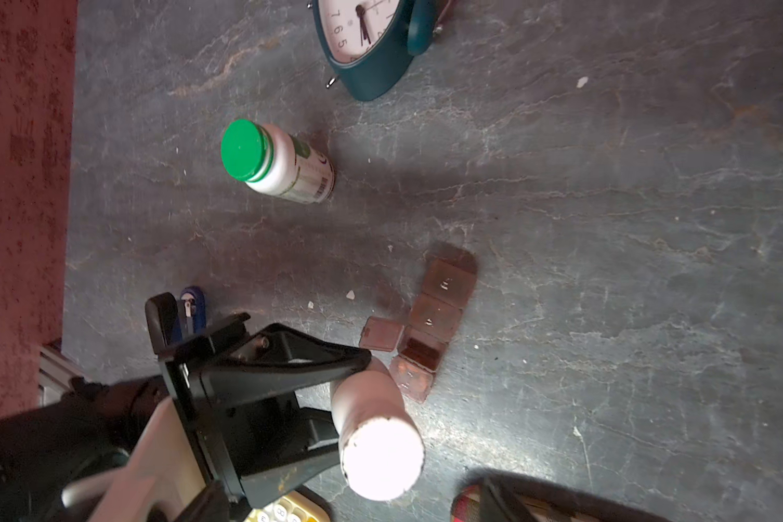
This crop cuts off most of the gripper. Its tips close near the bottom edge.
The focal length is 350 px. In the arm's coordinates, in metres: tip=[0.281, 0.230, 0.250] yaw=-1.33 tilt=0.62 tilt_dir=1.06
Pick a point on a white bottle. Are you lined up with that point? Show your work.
White bottle: at (266, 157)
Going straight down, the gripper lands at: (392, 446)
Gap right in the picture ≈ -0.134 m
Gap up in the picture ≈ 0.143 m
Picture right, in the arm's axes = (cos(yaw), sin(yaw)) = (cos(-1.33), sin(-1.33)) = (0.238, -0.971)
Picture up, in the arm's axes = (-sin(yaw), cos(yaw)) = (0.971, 0.238)
Move = gap right × picture right + gap up × picture up = -0.134 × (0.238, -0.971) + 0.143 × (0.971, 0.238) = (0.107, 0.164) m
New position = tip + move = (0.281, 0.230) + (0.107, 0.164) = (0.388, 0.394) m
Length of the move = √(0.107² + 0.164²) = 0.196 m
Lined up (within 0.02 m)? 0.196 ≥ 0.02, so no
